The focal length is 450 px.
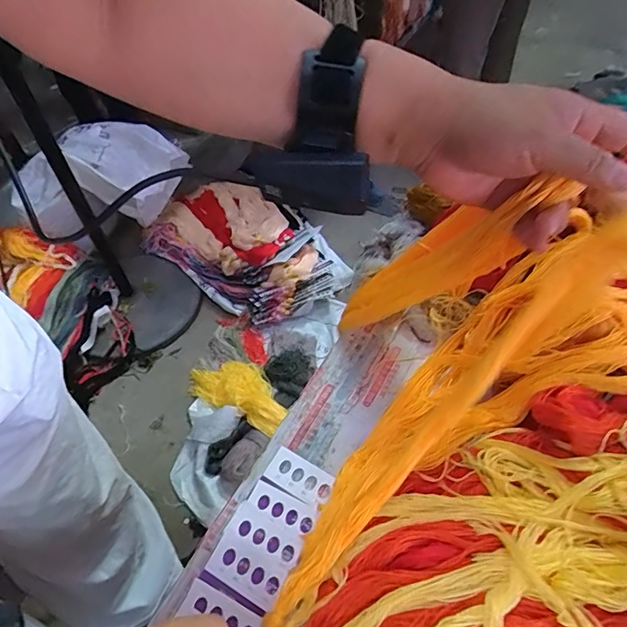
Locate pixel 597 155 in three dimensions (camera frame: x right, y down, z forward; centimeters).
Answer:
(15.3, -8.5, 24.5)

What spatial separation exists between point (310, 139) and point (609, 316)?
0.268 m

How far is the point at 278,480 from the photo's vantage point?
1.283ft

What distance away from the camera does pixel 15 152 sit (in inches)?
69.18

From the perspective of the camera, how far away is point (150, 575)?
0.746 m

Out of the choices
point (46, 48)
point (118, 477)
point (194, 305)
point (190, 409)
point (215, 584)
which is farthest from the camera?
point (194, 305)

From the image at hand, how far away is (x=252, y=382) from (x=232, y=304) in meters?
0.287

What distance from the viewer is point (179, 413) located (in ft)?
3.736

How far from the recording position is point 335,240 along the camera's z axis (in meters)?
1.386

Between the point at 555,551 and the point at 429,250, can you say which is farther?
the point at 429,250

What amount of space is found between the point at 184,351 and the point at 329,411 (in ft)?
2.945

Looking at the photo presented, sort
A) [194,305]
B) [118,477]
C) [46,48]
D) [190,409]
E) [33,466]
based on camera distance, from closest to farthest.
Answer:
[46,48]
[33,466]
[118,477]
[190,409]
[194,305]

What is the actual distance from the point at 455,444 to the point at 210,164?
177.9cm

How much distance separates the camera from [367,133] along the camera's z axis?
0.286 meters

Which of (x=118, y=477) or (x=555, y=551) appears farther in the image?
(x=118, y=477)

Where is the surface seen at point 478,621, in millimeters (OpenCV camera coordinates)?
(100, 187, 275)

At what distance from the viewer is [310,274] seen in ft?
4.096

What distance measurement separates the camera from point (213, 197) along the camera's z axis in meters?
1.508

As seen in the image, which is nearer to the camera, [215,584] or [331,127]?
[331,127]

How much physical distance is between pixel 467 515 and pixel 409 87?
0.290 metres

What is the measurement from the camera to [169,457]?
1073 millimetres

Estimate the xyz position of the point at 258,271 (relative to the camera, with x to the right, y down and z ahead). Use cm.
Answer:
(-15.3, -11.6, 126.3)

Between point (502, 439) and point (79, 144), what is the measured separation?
1.363 m
